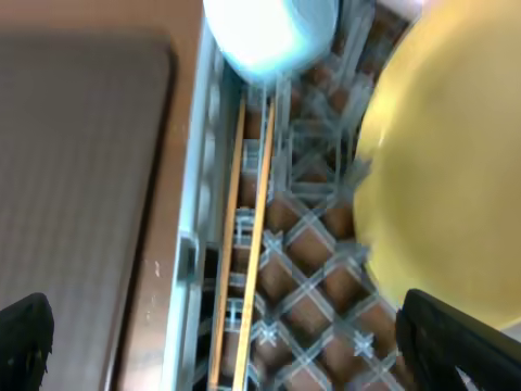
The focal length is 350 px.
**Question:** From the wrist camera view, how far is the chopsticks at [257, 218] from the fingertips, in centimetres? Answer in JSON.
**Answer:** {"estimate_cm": 20.3}

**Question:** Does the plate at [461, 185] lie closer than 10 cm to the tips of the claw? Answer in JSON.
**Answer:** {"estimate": false}

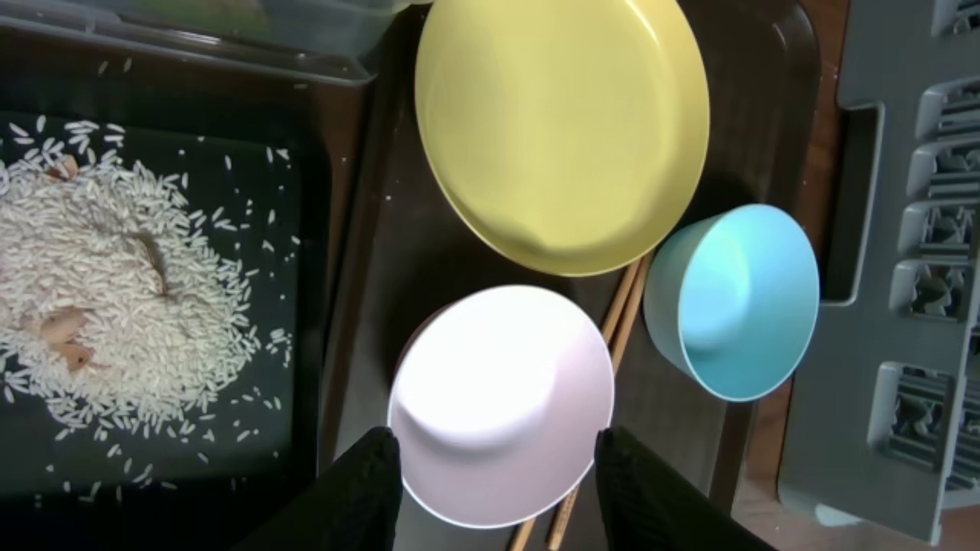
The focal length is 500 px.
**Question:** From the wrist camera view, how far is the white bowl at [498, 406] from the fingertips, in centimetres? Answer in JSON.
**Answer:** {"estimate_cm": 19.5}

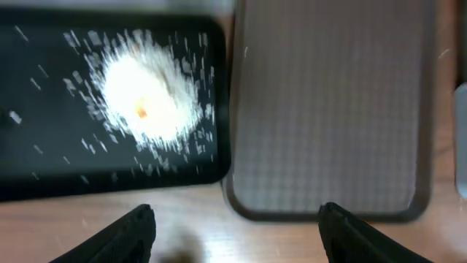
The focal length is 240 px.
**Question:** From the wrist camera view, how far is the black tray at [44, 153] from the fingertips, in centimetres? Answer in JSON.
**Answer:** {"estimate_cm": 25.7}

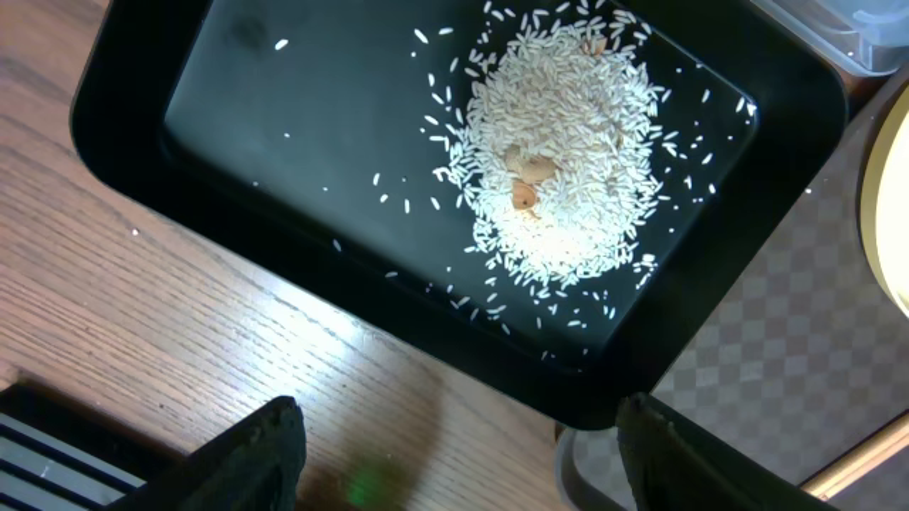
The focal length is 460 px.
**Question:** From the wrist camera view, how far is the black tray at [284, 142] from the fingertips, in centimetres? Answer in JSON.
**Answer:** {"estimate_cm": 17.0}

